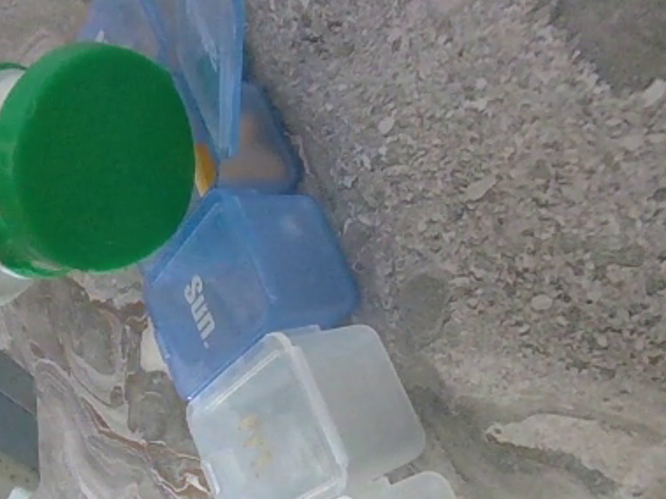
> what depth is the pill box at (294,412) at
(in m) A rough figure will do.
0.11
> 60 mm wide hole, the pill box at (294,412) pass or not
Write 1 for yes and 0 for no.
1
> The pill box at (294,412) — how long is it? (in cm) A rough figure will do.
4
